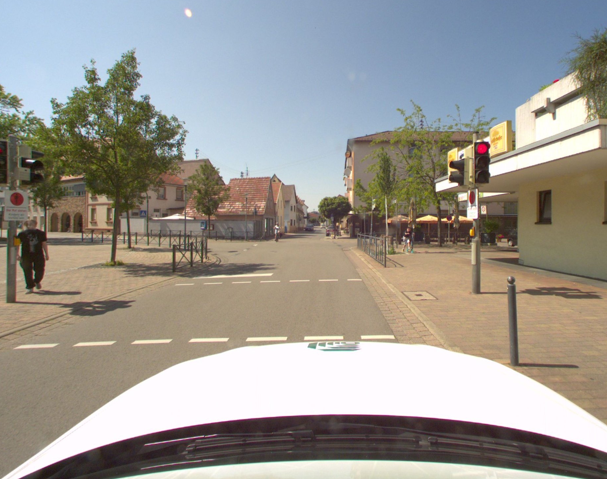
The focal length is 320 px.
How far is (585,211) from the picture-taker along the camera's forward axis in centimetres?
759

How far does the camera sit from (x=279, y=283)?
8256 mm

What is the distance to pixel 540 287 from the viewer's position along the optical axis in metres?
6.51

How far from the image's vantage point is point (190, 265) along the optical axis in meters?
12.9

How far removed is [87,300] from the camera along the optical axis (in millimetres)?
7015

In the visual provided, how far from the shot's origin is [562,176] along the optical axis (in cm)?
831

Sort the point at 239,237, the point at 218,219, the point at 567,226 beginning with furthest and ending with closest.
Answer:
the point at 218,219
the point at 239,237
the point at 567,226

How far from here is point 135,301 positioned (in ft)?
23.1

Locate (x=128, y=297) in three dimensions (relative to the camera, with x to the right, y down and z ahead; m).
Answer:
(-3.77, 1.23, 7.37)

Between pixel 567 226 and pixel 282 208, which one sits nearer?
pixel 567 226

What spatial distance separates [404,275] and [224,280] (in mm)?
4906

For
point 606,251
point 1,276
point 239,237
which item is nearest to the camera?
point 606,251

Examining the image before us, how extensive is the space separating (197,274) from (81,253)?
11622mm

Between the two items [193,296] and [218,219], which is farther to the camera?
[218,219]

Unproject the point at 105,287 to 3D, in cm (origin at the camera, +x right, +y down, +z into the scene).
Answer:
(-492, 115, 852)

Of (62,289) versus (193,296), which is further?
(62,289)

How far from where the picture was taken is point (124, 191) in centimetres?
1281

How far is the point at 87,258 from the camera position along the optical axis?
15.8m

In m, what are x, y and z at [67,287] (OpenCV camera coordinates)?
(-5.74, 1.14, 8.43)

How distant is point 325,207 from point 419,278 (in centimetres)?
2996

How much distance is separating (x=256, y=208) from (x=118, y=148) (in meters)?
22.5

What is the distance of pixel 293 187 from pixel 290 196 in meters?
3.65

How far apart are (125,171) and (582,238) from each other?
44.8ft
